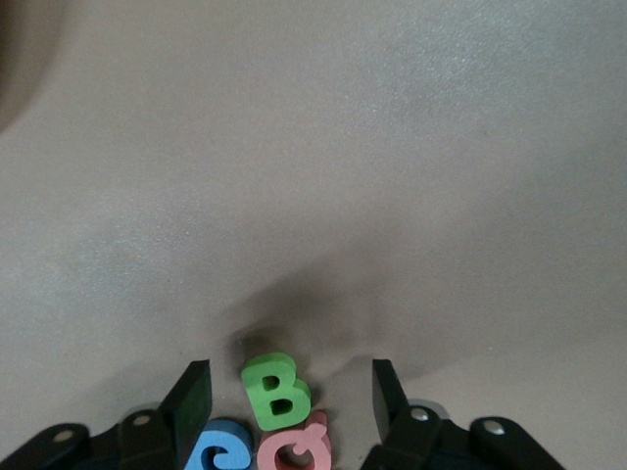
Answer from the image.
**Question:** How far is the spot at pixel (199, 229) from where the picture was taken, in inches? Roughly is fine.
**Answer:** Measured from the camera, the spot at pixel (199, 229) is 6 in away.

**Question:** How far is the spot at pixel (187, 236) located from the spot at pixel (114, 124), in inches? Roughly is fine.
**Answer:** The spot at pixel (114, 124) lies at a distance from the spot at pixel (187, 236) of about 2 in.

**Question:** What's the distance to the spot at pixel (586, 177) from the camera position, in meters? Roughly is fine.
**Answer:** Measured from the camera, the spot at pixel (586, 177) is 0.15 m away.

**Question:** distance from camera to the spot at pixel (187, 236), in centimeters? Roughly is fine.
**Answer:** From the lens, the spot at pixel (187, 236) is about 16 cm away.

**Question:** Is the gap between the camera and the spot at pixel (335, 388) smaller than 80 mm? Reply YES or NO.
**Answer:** NO

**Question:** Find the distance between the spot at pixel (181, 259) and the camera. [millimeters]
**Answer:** The spot at pixel (181, 259) sits 159 mm from the camera.

